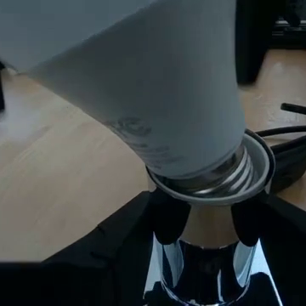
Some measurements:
Operator check: the lightbulb at pixel (134,85) left or right of TCP?
A: left
B: right
Answer:
A
Tell me the distance from the camera to the chrome socket at pixel (201,260).
A: 171 mm
B: 301 mm
C: 97 mm
Answer:
C
distance from camera to the lightbulb at pixel (134,85)?
A: 53 mm
B: 219 mm
C: 108 mm
D: 26 mm
Answer:
A
Going by the picture from the wrist, should the gripper shift up or shift down to point at the lightbulb at pixel (134,85)?
A: up
B: down
Answer:
A
Relative to the gripper, how far over to the left or right is the chrome socket at pixel (201,260)?
Answer:
2 mm left
